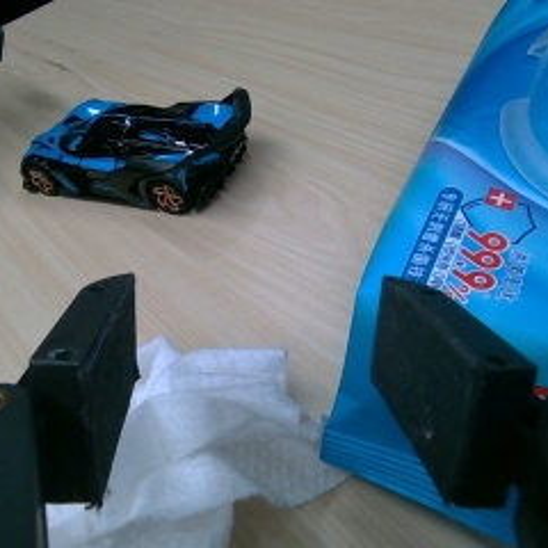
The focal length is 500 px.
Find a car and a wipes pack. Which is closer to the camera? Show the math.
Car: pixel (135, 154), depth ≈ 26.0 cm
Wipes pack: pixel (540, 224), depth ≈ 12.1 cm
Depths: 12.1 < 26.0
Closer to the camera: wipes pack
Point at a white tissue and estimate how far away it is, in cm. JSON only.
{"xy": [220, 437], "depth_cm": 15.4}
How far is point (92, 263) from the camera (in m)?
0.247
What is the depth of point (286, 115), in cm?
29.7
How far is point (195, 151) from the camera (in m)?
0.248
